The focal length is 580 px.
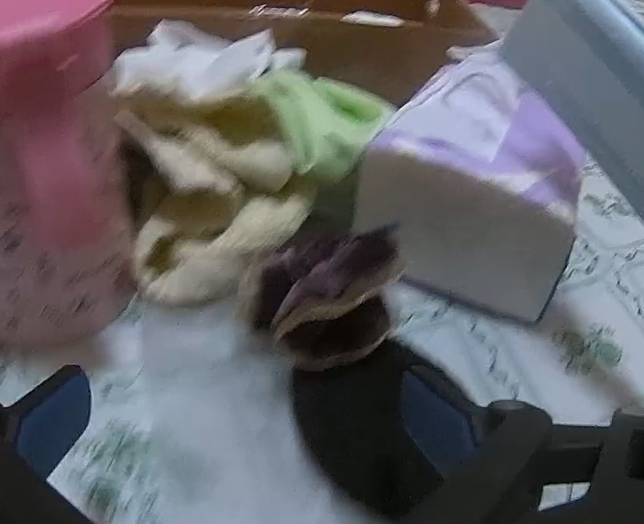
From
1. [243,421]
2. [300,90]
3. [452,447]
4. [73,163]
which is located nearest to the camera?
[452,447]

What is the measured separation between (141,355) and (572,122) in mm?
195

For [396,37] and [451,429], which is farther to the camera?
[396,37]

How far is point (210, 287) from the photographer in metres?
0.235

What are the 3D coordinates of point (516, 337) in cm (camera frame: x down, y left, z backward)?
(3.4, -8.9, -25.4)

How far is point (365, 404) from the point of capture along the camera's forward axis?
0.210 metres

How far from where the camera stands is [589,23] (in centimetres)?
18.4

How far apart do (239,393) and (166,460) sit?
0.040 meters

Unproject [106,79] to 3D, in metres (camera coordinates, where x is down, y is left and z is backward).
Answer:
(-0.066, 0.076, -0.193)

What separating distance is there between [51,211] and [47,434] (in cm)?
8.8

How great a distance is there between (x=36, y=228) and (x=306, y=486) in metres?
0.127

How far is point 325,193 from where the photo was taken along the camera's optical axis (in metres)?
0.267

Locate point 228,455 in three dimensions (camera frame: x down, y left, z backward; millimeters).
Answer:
(69, 32, -198)

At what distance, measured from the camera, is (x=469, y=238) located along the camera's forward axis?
0.245m

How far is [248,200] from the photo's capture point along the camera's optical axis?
0.256 meters

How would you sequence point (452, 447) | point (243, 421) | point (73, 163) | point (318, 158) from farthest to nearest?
1. point (318, 158)
2. point (243, 421)
3. point (73, 163)
4. point (452, 447)

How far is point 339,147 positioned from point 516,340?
0.382 feet

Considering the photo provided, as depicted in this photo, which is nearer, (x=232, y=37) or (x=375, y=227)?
(x=375, y=227)

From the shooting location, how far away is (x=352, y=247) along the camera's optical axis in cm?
20.8

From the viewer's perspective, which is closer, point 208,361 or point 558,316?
point 208,361

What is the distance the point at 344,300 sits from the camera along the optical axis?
0.630ft

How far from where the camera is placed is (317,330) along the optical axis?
0.202m

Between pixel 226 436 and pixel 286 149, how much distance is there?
0.125 metres
